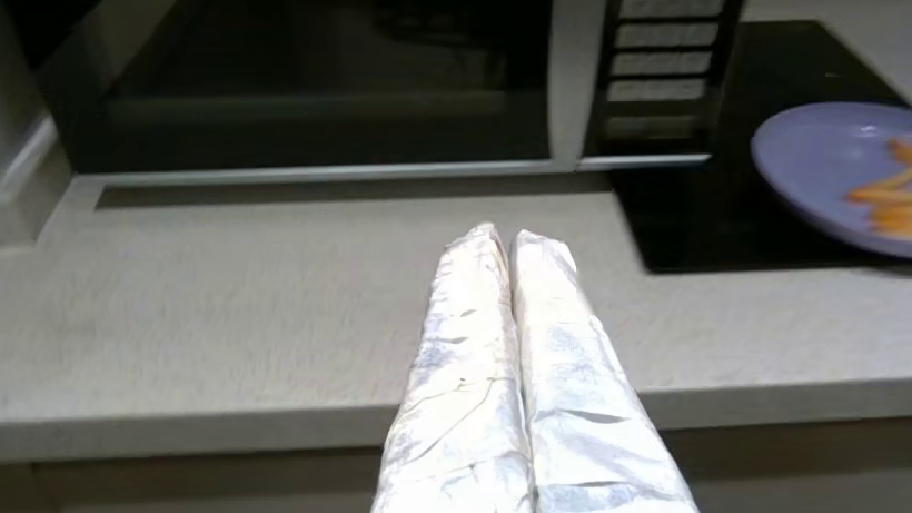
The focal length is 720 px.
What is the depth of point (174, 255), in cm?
53.9
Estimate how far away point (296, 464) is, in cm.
46.8
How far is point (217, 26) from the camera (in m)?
0.477
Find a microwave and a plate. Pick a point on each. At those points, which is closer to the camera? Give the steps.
Microwave: at (278, 33), depth ≈ 48.1 cm
Plate: at (821, 150), depth ≈ 58.1 cm
Compare the depths: 48.1 < 58.1
Answer: microwave
